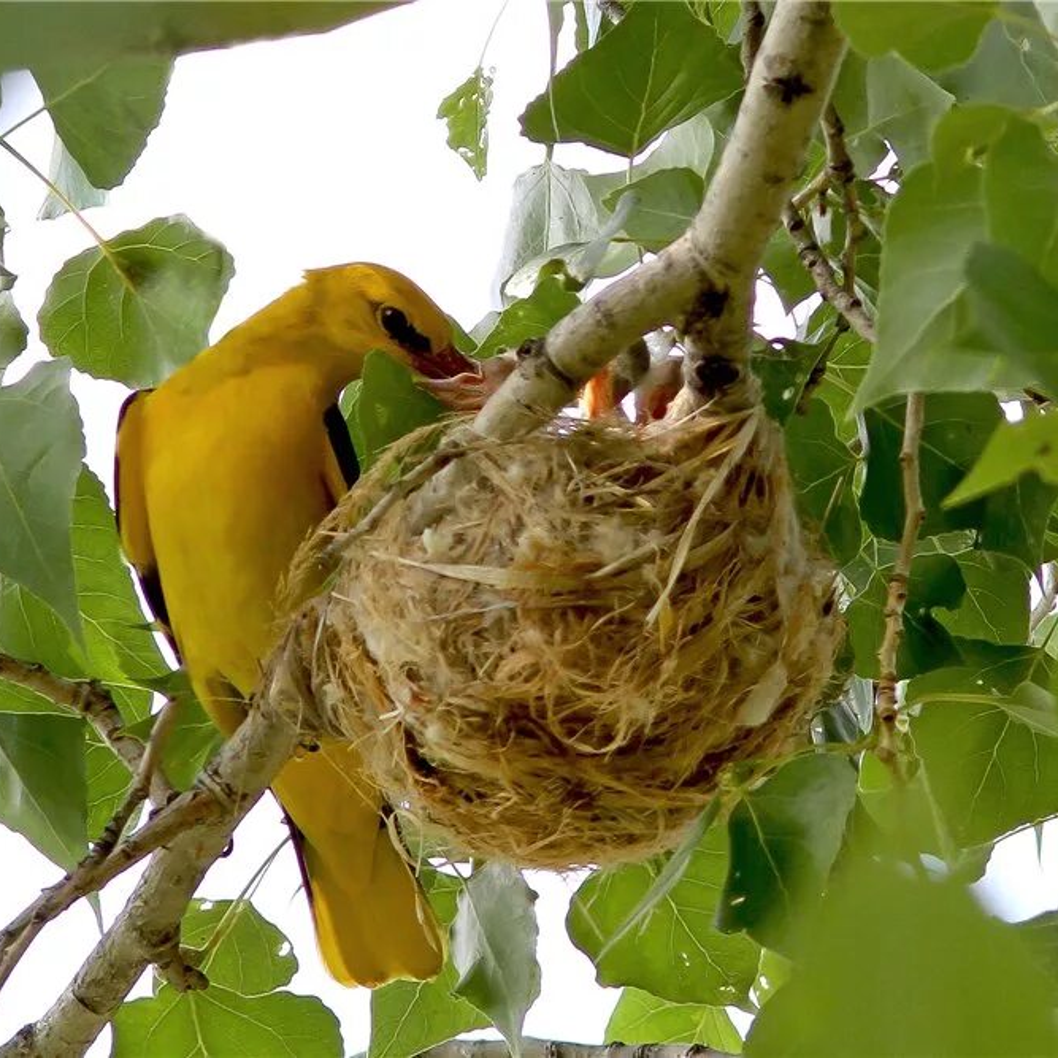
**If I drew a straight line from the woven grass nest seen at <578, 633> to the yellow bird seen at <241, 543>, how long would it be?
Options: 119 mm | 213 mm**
213 mm

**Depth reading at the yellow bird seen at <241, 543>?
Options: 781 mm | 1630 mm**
781 mm

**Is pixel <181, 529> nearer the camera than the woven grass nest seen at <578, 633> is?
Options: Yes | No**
No

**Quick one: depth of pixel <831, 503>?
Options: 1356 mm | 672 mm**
672 mm

